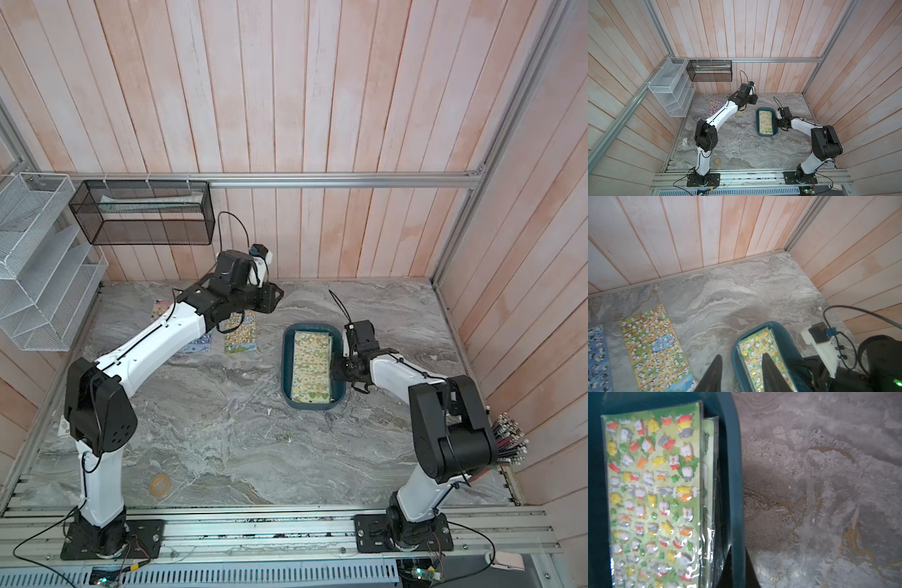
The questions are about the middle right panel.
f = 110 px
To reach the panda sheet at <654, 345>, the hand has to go left.
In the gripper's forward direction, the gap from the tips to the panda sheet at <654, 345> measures 4.9 inches.
